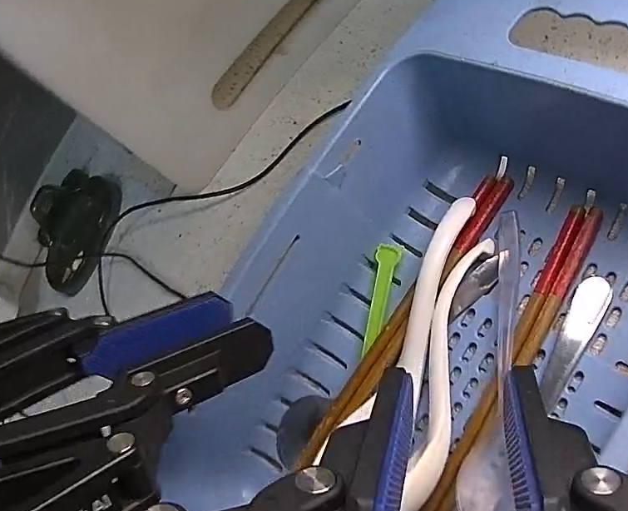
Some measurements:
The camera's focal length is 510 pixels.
Query: How far off is pixel <321, 397> from whoever took this picture?
Result: Approximately 266 millimetres.
Query: Give the range difference of pixel <542, 161> relative to pixel <66, 334>.
Result: Pixel <542, 161> is 64 millimetres farther back.
Query: How much is the distance from pixel <626, 322> to pixel <500, 435>?
Result: They're about 75 millimetres apart.
Query: Please tell me the depth of pixel <52, 330> as seen from the camera.
Result: Estimated at 171 millimetres.
Query: Find the distance between pixel <626, 322> and the camera.
Result: Estimated at 189 millimetres.
Query: Pixel <343, 207> vs pixel <500, 435>: is the first one nearer the camera? Yes or no?
Result: No.
Query: How far apart are pixel <321, 397> and pixel <542, 161> in real space, point to point?
Result: The distance is about 166 millimetres.
Query: How far are pixel <66, 334> and pixel <52, 330> from each other?
Result: Around 11 millimetres.
